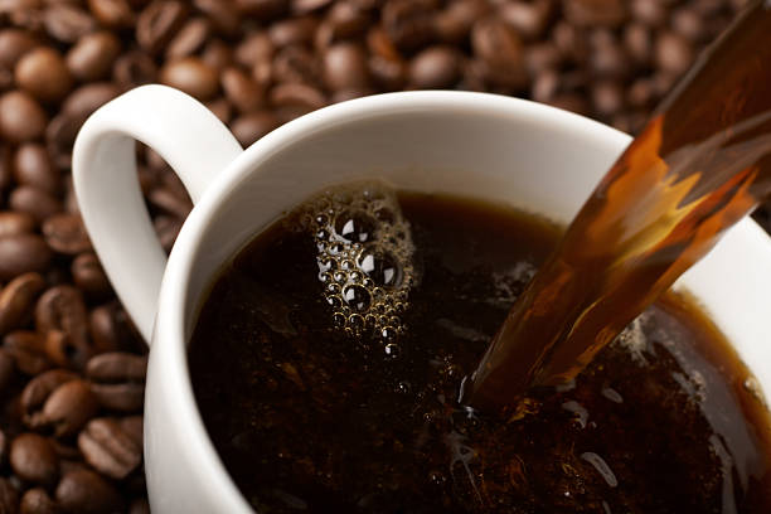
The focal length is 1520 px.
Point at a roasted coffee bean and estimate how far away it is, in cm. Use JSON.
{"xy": [499, 53], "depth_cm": 24.6}
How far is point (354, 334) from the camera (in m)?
0.167
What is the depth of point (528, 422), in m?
0.167
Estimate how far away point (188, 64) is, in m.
0.239
